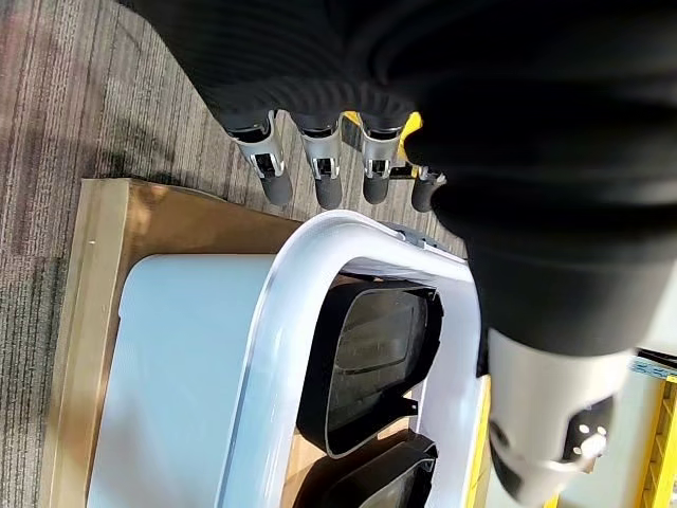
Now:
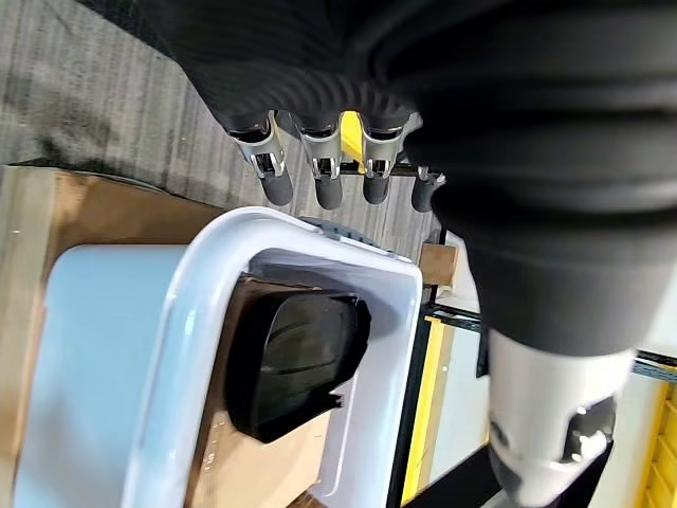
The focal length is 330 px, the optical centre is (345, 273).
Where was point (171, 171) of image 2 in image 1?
[232, 182]
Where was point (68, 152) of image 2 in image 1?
[139, 165]
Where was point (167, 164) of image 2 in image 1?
[228, 175]
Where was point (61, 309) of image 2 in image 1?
[136, 318]
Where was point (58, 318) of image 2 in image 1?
[133, 327]
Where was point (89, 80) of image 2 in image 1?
[157, 95]
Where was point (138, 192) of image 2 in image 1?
[205, 201]
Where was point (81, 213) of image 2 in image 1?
[154, 222]
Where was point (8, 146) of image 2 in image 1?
[85, 160]
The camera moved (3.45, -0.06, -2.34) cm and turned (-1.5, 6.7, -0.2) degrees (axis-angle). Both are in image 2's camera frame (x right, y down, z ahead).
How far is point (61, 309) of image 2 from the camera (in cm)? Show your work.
In image 1: (136, 318)
Lens distortion: small
Corrected for the turn = (136, 318) rotated by (1.5, -6.7, 0.2) degrees = (78, 312)
Shift in x = 78 - 61 = 17 px
Pixels from centre = 78 - 345 = -267 px
Depth = (focal length * move right - pixels from centre * move ahead) / shift = (330 * 3.45 - (-267) * (-2.34)) / 17 = (1138.5 - 624.78) / 17 = 513.72 / 17 = 30.2 cm
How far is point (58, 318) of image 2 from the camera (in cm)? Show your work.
In image 1: (133, 327)
Lens distortion: small
Corrected for the turn = (133, 327) rotated by (1.5, -6.7, 0.2) degrees = (75, 322)
Shift in x = 75 - 58 = 17 px
Pixels from centre = 75 - 345 = -270 px
Depth = (focal length * move right - pixels from centre * move ahead) / shift = (330 * 3.45 - (-270) * (-2.34)) / 17 = (1138.5 - 631.8) / 17 = 506.7 / 17 = 29.8 cm
